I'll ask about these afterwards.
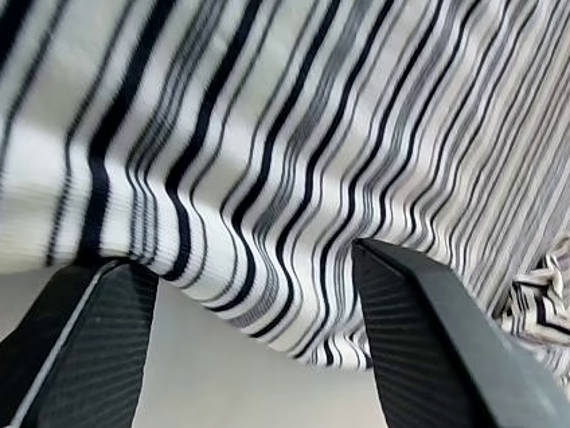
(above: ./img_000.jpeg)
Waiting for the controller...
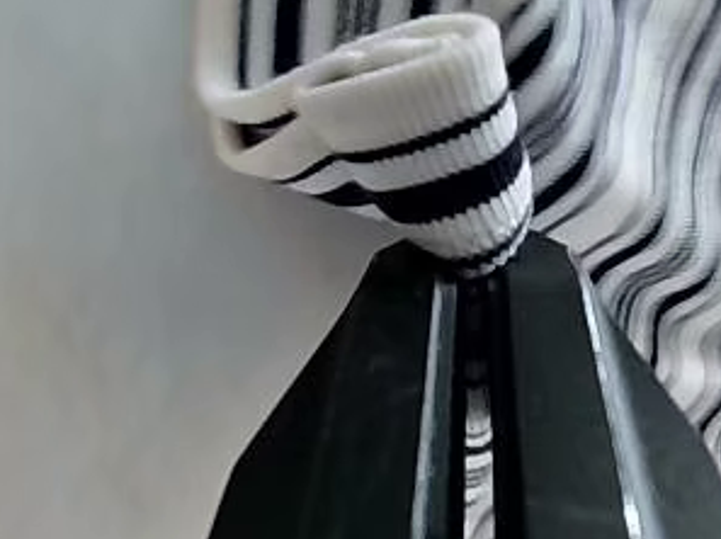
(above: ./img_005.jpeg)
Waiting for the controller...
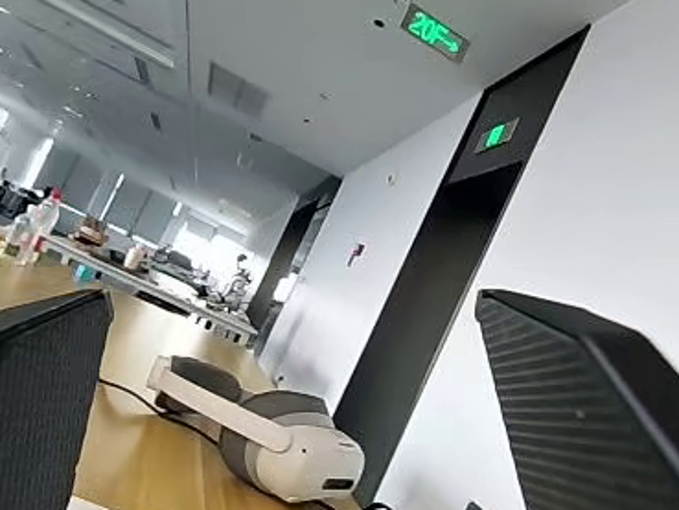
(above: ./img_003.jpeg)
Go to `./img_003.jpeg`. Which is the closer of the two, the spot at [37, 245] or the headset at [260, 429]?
The headset at [260, 429] is the nearer one.
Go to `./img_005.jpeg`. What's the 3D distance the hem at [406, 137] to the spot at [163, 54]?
They're about 1.5in apart.
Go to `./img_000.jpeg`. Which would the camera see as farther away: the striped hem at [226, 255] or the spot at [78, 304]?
My answer is the striped hem at [226, 255].
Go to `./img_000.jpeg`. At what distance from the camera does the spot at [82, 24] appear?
The camera is 2.8in from the spot at [82, 24].
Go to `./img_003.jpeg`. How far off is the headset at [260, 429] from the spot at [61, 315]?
That's roughly 20.2in.
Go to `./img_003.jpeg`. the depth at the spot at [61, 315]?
3.3in, roughly.
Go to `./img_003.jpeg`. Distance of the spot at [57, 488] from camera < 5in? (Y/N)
Y
